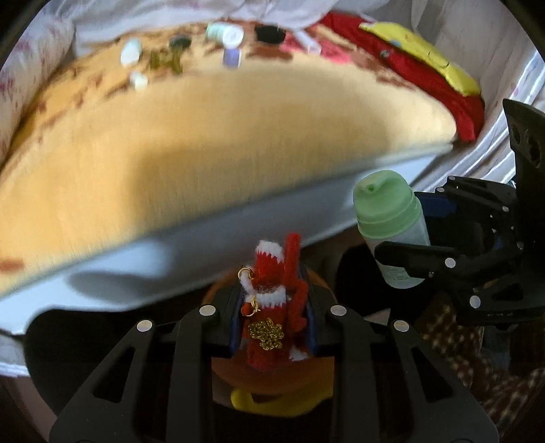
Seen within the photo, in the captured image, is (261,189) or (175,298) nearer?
(261,189)

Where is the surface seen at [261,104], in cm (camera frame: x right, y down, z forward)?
(-1.1, -9.9, 15.8)

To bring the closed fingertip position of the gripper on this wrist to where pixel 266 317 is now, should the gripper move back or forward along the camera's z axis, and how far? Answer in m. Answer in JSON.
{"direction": "back", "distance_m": 0.050}

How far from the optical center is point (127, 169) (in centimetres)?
12.0

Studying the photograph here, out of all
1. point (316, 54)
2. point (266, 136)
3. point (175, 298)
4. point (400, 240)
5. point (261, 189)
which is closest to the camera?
point (400, 240)

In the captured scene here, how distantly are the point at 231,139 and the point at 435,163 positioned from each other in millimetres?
616

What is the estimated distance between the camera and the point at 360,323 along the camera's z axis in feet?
0.223

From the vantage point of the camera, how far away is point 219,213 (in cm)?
18.1

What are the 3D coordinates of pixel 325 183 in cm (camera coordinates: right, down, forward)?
(6.2, -4.6, 24.9)

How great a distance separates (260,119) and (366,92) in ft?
0.563

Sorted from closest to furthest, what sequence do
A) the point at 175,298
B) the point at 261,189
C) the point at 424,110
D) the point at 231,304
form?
the point at 231,304 < the point at 261,189 < the point at 424,110 < the point at 175,298

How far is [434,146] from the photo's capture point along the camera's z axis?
28.8cm

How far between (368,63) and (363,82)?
0.867 ft

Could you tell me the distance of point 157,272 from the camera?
0.311 m

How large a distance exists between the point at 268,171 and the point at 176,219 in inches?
3.26

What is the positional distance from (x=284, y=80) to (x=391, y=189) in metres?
0.164

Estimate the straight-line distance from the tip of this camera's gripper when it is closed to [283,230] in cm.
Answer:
27.0

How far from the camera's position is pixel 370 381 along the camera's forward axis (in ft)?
0.139

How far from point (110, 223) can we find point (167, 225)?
0.158ft

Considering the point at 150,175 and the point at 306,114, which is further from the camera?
the point at 306,114

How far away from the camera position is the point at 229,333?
0.069 m

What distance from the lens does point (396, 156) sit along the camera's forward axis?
247mm

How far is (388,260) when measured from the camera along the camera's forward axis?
11.2cm

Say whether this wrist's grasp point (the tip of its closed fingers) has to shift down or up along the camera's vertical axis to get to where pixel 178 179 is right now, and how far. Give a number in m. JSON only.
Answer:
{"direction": "up", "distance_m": 0.064}

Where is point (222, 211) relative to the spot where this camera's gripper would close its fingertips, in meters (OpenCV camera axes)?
(-0.045, -0.043, 0.049)

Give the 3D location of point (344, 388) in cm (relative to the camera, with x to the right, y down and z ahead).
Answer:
(2.0, 4.8, 4.3)
